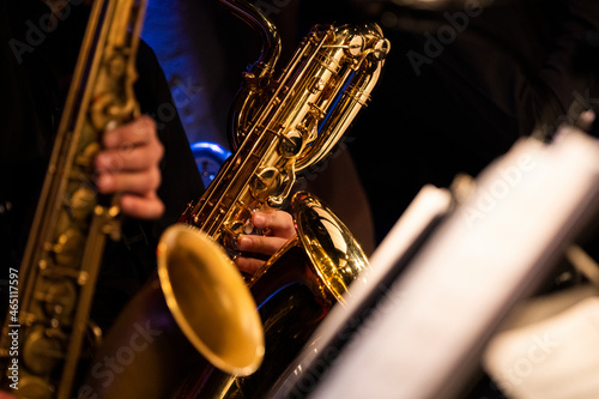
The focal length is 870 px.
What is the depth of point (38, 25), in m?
0.929
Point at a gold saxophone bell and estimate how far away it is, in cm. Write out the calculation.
Location: (181, 322)
Opposite edges: (112, 397), (234, 265)
Apparent span = √((234 − 112)² + (397 − 265)²) = 180 px
True span ≈ 16.5 cm
Distance from the camera = focal length × true span / apparent span = 870 × 16.5 / 180 = 79.8 cm
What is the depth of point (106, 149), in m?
0.731
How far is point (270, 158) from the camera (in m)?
1.008
